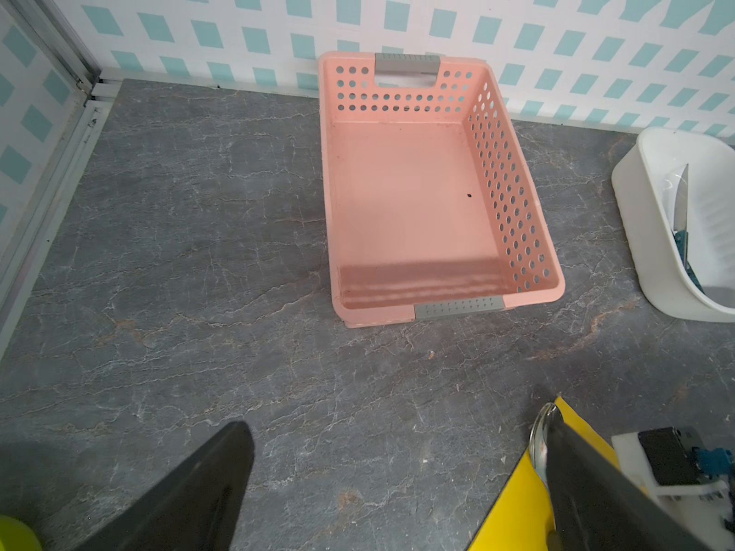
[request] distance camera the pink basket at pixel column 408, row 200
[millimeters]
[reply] 383 mm.
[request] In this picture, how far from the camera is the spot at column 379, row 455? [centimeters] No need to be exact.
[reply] 29 cm.
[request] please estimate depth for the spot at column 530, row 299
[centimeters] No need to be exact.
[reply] 26 cm.
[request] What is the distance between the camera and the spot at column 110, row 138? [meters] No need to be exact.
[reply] 0.39 m.
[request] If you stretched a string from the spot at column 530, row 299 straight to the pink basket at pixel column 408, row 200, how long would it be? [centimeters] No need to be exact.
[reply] 19 cm.
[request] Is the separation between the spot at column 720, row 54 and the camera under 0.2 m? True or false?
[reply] False.
